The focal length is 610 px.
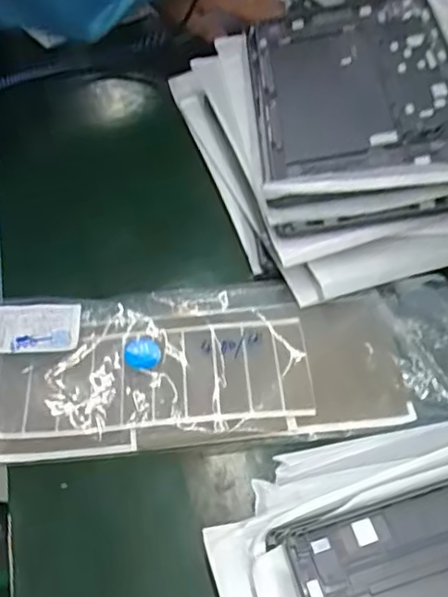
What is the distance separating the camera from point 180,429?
0.396m

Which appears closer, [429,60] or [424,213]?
[424,213]

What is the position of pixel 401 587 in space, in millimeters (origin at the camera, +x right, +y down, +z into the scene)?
(92, 150, 309)

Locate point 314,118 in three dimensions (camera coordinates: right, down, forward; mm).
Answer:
(75, -150, 511)

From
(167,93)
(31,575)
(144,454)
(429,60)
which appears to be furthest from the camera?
(167,93)

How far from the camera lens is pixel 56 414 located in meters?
0.393

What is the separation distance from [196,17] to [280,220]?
0.318 m

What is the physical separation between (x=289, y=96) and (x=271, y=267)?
170 millimetres

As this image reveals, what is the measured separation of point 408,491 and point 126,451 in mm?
179

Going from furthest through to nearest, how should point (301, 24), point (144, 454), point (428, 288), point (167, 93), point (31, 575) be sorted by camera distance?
point (167, 93) → point (301, 24) → point (428, 288) → point (144, 454) → point (31, 575)

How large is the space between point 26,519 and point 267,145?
0.333m

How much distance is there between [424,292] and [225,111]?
251mm

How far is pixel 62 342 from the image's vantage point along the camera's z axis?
42.3cm

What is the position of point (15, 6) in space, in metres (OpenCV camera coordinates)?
(-0.206, -0.288, 0.612)

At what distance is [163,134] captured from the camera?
629 mm

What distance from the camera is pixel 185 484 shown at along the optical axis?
38.2 cm

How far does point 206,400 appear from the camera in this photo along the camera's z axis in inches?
15.99

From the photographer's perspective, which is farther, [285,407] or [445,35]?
[445,35]

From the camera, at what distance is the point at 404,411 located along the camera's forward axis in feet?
1.339

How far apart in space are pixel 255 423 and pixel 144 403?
0.246ft

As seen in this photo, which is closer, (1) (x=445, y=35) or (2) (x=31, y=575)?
(2) (x=31, y=575)

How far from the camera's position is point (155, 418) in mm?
401

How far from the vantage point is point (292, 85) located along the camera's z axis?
551 mm
